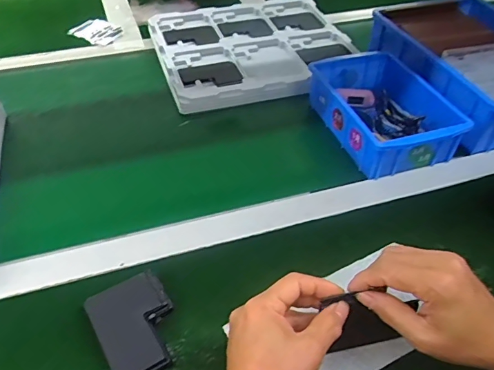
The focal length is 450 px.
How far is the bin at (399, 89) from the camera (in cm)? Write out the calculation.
Edges: (318, 61), (438, 162)
True span ≈ 22.0 cm
Span in pixels = √((438 − 318)² + (162 − 61)²) = 157 px
Distance from the camera = focal length × true span / span in pixels = 450 × 22.0 / 157 = 63.1 cm
